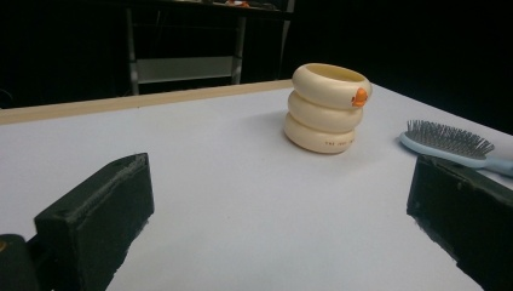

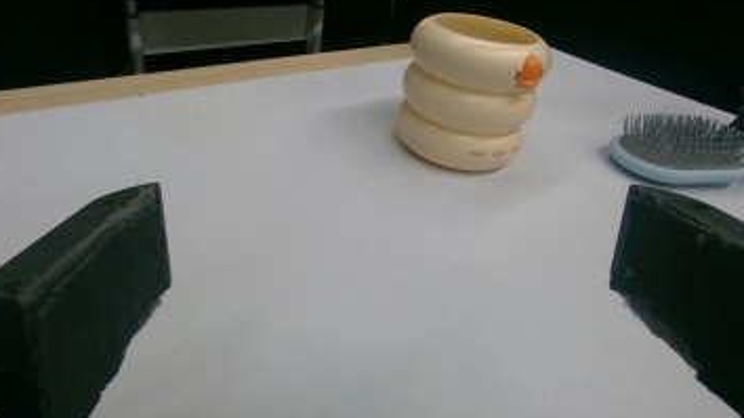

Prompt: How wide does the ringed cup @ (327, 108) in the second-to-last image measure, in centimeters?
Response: About 9.6 centimetres.

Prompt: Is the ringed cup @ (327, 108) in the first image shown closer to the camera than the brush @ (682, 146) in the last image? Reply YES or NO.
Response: YES.

